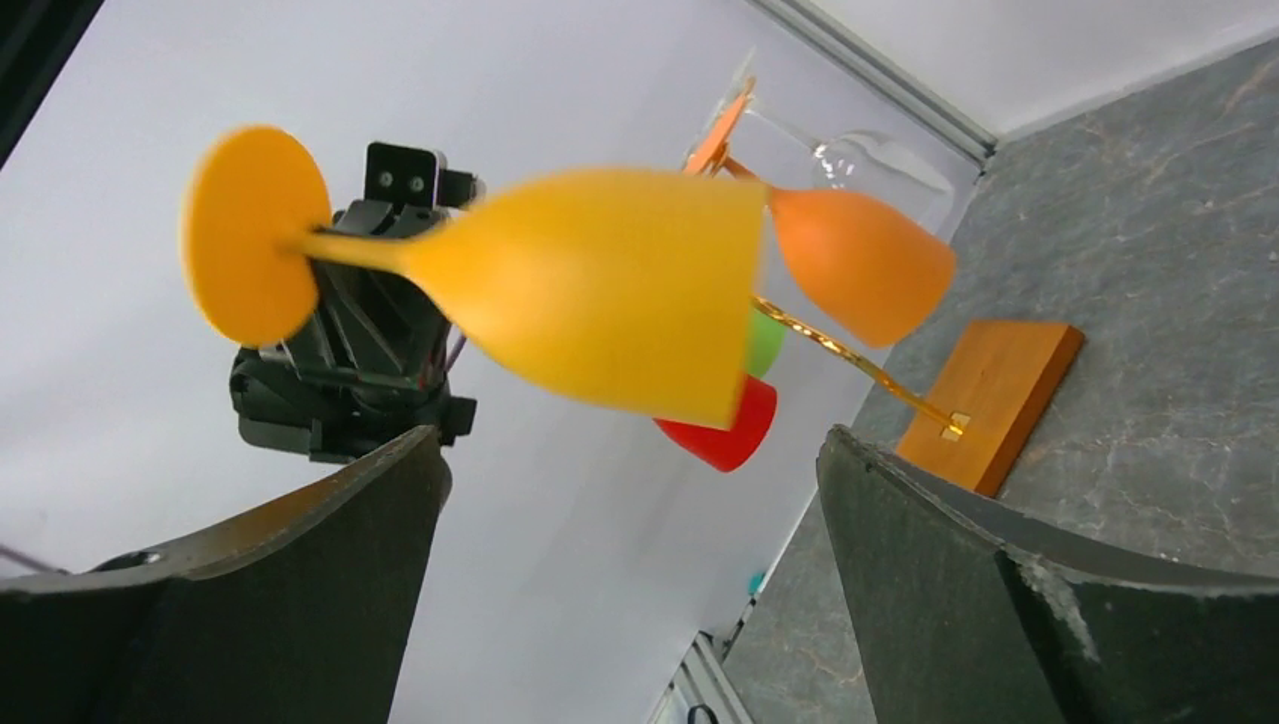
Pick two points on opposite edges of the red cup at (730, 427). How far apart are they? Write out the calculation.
Real span ≈ 8.0 cm
Endpoints: (685, 449), (776, 406)
Span in pixels = √((776 − 685)² + (449 − 406)²) = 101 px
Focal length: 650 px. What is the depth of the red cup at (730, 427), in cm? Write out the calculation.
Depth = focal length × real span / span in pixels = 650 × 8.0 / 101 = 51.5 cm
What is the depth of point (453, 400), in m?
0.414
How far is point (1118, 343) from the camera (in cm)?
48.1
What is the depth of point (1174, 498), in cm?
38.7
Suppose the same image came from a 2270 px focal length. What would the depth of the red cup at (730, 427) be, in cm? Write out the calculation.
Depth = focal length × real span / span in pixels = 2270 × 8.0 / 101 = 179.8 cm
